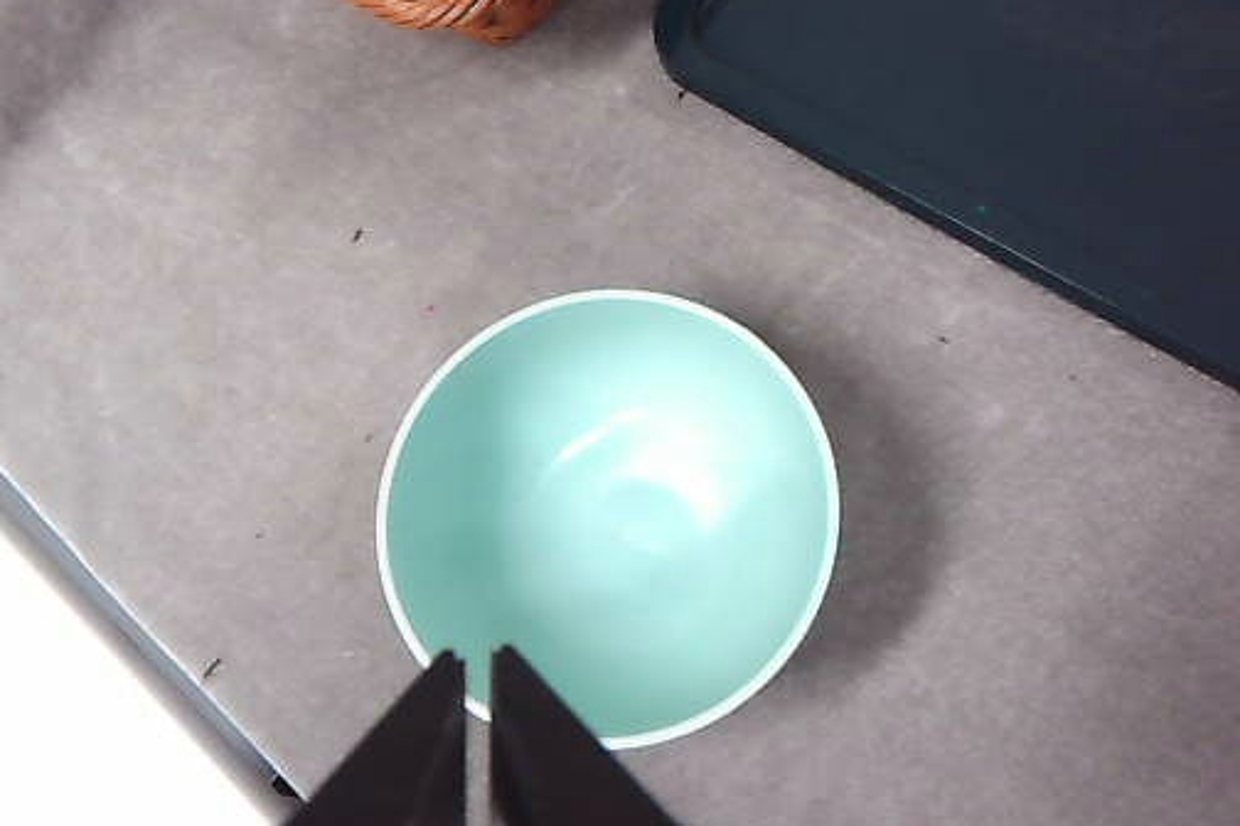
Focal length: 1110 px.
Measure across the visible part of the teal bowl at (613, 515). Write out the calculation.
True size ≈ 11.7 cm
Opposite edges: (396, 440), (827, 584)
Size in pixels = √((827 − 396)² + (584 − 440)²) = 454 px
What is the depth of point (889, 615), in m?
0.305
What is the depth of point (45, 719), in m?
0.384
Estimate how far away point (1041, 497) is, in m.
0.300
